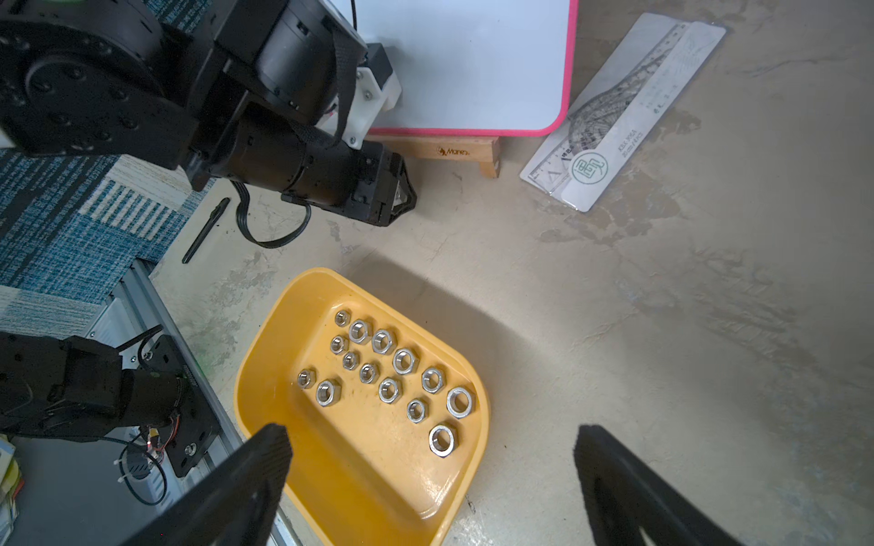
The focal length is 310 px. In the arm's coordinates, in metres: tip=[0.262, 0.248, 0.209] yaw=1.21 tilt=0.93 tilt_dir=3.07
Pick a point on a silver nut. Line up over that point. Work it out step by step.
Silver nut: at (459, 399)
Spot straight below the gripper: (514, 428)
Offset right in the image ~ -0.048 m
Offset up in the image ~ 0.022 m
Image right, in the arm's axes = (cos(yaw), sin(yaw)) = (cos(1.21), sin(1.21)) = (0.353, 0.936)
Image up, in the arm's axes = (-sin(yaw), cos(yaw)) = (-0.936, 0.353)
Move = offset right * image right + offset up * image up = -0.048 * (0.353, 0.936) + 0.022 * (-0.936, 0.353) = (-0.038, -0.037) m
New position = tip + move = (0.262, 0.248) + (-0.038, -0.037) = (0.224, 0.211) m
Distance to move = sqrt((-0.038)**2 + (-0.037)**2) = 0.053 m
Lined up to begin with (within 0.02 m)? 0.053 >= 0.02, so no
